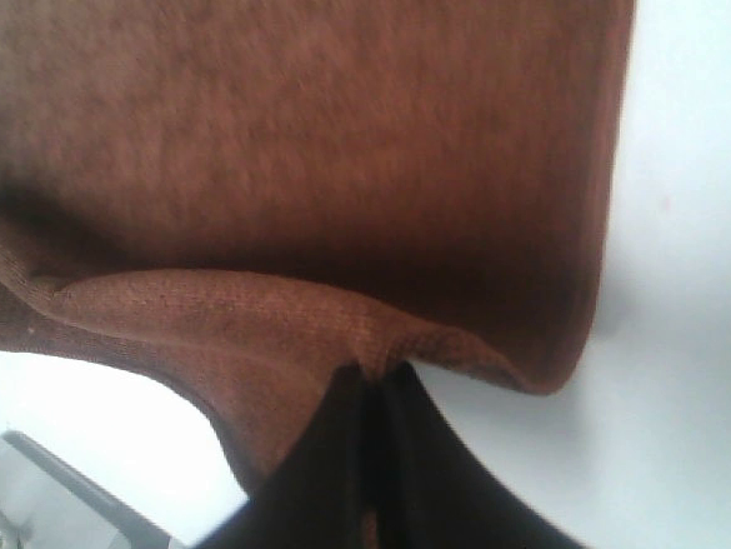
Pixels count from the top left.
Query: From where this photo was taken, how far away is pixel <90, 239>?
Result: 24.5 cm
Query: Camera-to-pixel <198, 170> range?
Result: 20.9 cm
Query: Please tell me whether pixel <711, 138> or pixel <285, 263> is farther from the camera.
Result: pixel <285, 263>
